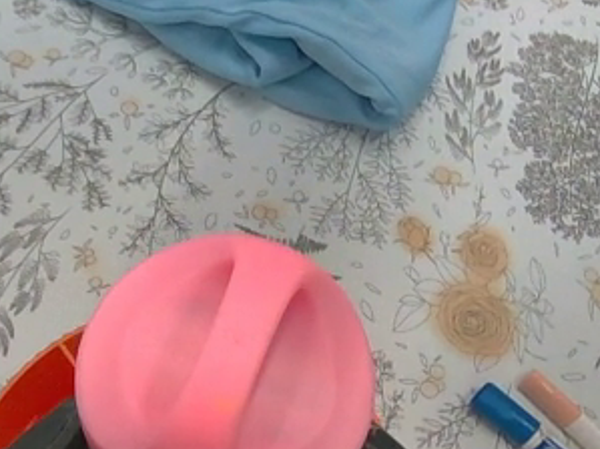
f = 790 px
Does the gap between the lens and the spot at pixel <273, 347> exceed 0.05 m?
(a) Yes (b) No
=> a
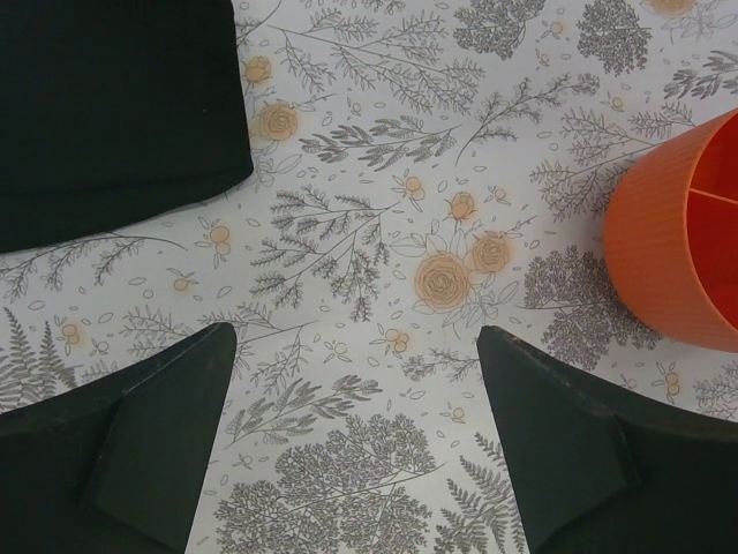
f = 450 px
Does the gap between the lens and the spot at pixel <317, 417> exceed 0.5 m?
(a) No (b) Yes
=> a
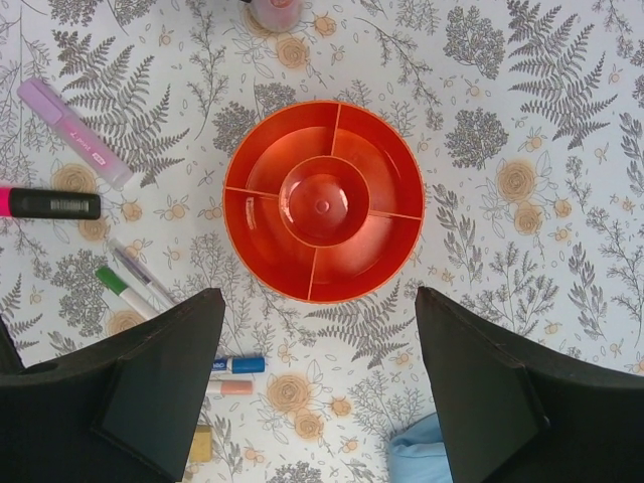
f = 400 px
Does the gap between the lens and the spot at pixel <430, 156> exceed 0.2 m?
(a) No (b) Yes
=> b
